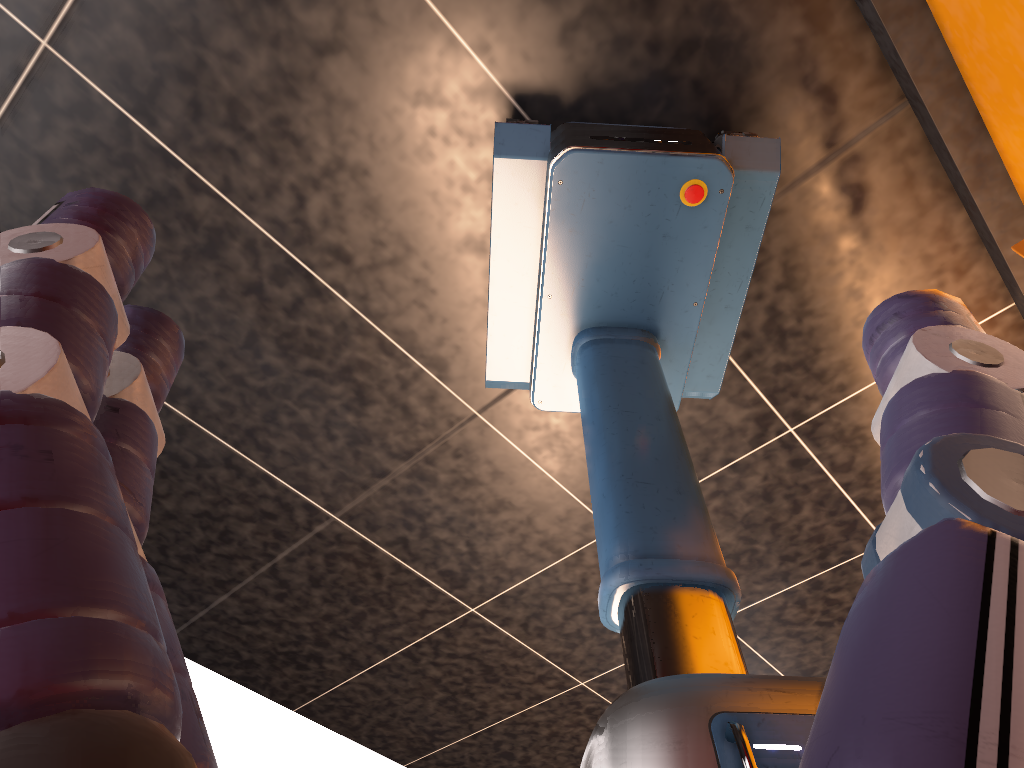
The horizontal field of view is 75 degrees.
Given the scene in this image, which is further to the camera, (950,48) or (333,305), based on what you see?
(333,305)

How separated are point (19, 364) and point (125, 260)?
4.2 cm

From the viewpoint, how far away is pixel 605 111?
133.3cm

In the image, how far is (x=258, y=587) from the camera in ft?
7.28

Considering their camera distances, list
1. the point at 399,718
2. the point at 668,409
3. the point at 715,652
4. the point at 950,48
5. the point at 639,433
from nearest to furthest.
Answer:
the point at 715,652, the point at 639,433, the point at 668,409, the point at 950,48, the point at 399,718

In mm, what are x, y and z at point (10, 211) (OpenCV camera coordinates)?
(-1109, -382, 1471)

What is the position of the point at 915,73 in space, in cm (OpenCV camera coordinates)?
(73.5, -56.6, 121.2)

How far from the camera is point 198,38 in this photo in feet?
4.16

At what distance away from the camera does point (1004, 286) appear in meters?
1.54

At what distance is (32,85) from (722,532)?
6.685 ft

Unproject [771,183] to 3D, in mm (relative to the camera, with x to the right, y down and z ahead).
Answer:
(474, -366, 1214)

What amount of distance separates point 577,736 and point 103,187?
8.434 feet

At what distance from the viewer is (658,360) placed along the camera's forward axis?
4.109ft

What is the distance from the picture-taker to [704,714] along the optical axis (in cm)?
44.7

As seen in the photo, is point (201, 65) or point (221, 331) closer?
point (201, 65)

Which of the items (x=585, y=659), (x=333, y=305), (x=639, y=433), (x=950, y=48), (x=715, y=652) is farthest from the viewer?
(x=585, y=659)

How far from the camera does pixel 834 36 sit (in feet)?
4.10

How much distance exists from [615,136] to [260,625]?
203.3cm

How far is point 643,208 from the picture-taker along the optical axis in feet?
3.85

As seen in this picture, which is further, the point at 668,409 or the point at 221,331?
the point at 221,331

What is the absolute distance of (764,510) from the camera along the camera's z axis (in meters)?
1.98

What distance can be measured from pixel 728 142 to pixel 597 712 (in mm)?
2258

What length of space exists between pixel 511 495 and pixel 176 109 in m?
1.27
